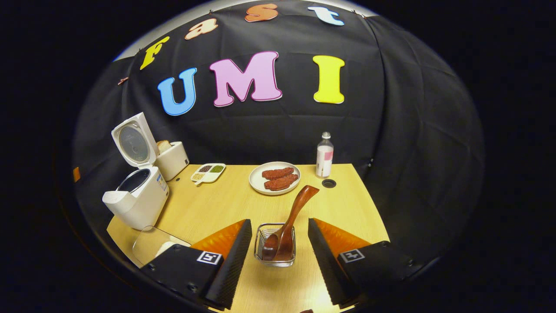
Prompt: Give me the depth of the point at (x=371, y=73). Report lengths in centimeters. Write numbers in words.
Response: Forty-eight centimetres.

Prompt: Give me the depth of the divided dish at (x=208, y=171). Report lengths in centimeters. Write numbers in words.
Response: Sixty centimetres.

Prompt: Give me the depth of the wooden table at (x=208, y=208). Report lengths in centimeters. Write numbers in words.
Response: Forty centimetres.

